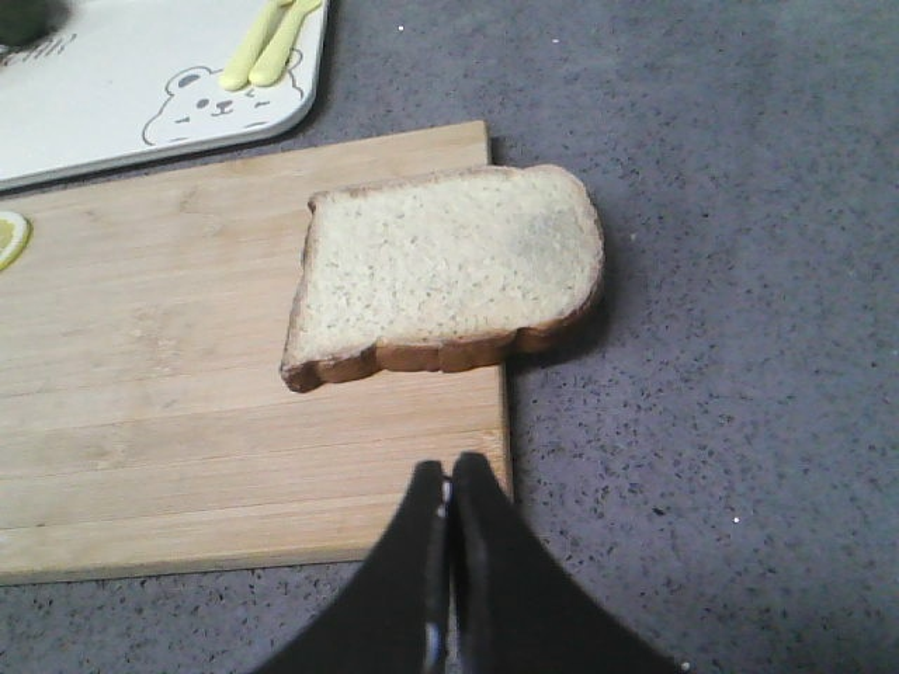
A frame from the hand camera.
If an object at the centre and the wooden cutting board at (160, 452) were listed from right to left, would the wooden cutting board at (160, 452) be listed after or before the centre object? after
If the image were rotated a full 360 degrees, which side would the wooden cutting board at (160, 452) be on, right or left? left
